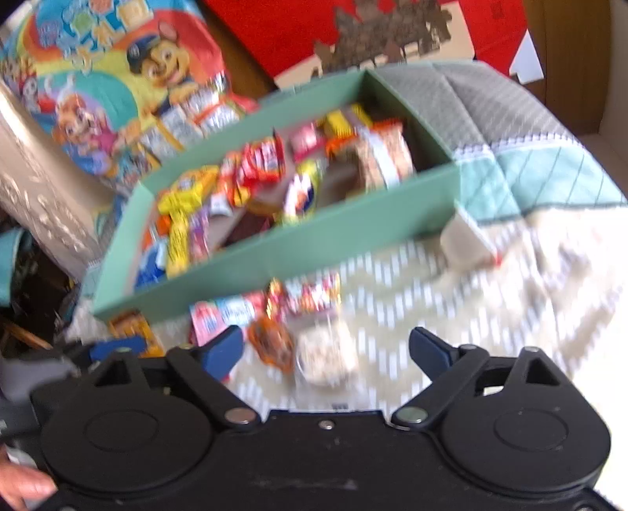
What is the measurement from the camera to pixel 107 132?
378 mm

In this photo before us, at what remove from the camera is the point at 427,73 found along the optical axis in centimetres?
35.3

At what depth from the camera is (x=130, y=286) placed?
320mm

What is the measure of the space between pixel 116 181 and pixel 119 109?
0.14 meters

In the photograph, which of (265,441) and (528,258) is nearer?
(265,441)

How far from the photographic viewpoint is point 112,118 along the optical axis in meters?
0.37

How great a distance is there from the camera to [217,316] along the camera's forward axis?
0.742 feet

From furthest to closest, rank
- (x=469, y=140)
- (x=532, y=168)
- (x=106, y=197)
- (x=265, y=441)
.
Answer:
(x=106, y=197) > (x=469, y=140) > (x=532, y=168) > (x=265, y=441)

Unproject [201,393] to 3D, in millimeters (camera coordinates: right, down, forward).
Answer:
(-30, 33, 62)

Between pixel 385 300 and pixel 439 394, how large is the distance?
0.14 meters

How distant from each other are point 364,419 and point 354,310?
156 millimetres

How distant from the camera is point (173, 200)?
0.33m

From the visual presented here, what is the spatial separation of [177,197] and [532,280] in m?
0.38

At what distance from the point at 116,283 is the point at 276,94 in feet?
1.29

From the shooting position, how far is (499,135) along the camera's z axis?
24.2cm

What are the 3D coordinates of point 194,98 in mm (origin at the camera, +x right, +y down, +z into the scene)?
(-209, -261, 388)

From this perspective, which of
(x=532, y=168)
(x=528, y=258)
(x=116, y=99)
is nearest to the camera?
(x=528, y=258)

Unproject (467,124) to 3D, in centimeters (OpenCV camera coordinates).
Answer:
(15.8, -14.9, 26.9)

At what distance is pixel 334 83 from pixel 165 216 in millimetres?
280

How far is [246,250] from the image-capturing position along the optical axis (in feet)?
0.67

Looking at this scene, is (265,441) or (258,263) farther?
(258,263)

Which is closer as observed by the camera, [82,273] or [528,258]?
[528,258]

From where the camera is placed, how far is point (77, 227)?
536 mm
